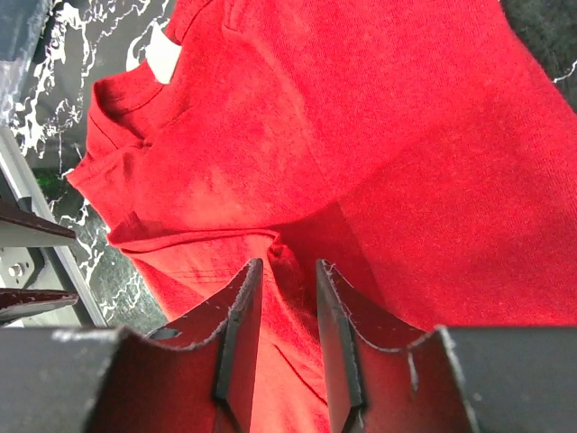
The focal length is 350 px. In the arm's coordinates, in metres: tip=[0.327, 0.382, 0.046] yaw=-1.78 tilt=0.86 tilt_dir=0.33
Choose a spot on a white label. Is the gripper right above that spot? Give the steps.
White label: at (163, 53)
Where the gripper would land: (313, 253)
Gap right in the image: about -0.091 m
Gap up in the image: about 0.103 m
Image right, in the arm's axes = (cos(yaw), sin(yaw)) = (cos(-1.78), sin(-1.78)) = (-0.208, -0.978)
Image up, in the arm's axes = (-sin(yaw), cos(yaw)) = (0.978, -0.208)
Move = gap right * image right + gap up * image up = -0.091 * (-0.208, -0.978) + 0.103 * (0.978, -0.208) = (0.120, 0.068) m
Target = tip + move = (0.327, 0.382) + (0.120, 0.068) = (0.447, 0.450) m
Length of the move = sqrt(0.120^2 + 0.068^2) = 0.138 m
Lined up (within 0.02 m)? 0.138 >= 0.02, so no
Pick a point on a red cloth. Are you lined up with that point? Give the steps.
Red cloth: at (389, 140)
Where the gripper would land: (313, 253)
Gap right in the image: about 0.034 m
Gap up in the image: about 0.051 m
Image right, in the arm's axes = (cos(yaw), sin(yaw)) = (cos(-1.78), sin(-1.78)) = (-0.208, -0.978)
Image up, in the arm's axes = (-sin(yaw), cos(yaw)) = (0.978, -0.208)
Move = gap right * image right + gap up * image up = 0.034 * (-0.208, -0.978) + 0.051 * (0.978, -0.208) = (0.043, -0.044) m
Target = tip + move = (0.327, 0.382) + (0.043, -0.044) = (0.370, 0.338) m
Length of the move = sqrt(0.043^2 + (-0.044)^2) = 0.062 m
Lined up (within 0.02 m)? 0.062 >= 0.02, so no
